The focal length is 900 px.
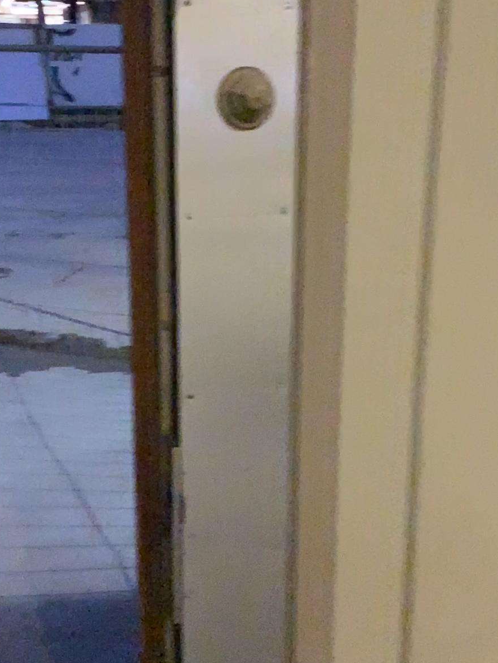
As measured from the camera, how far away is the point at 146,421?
1006mm

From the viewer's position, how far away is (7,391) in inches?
180

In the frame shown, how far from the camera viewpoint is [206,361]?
97cm

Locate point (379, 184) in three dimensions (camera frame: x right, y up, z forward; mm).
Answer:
(145, 163, 993)

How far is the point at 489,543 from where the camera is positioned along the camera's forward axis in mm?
1179

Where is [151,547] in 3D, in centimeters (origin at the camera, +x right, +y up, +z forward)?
(-11, -25, 103)

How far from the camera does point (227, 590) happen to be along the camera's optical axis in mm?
1062

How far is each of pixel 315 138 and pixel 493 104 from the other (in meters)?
0.22

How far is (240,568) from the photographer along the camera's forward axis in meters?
1.06

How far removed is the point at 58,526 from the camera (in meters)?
3.14

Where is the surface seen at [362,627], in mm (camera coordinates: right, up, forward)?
(143, -375, 1148)

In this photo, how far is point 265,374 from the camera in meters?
1.01

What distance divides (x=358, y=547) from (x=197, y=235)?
45 cm

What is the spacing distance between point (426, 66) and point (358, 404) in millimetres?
392

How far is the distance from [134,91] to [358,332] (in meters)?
0.37

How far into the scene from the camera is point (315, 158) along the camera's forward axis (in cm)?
95
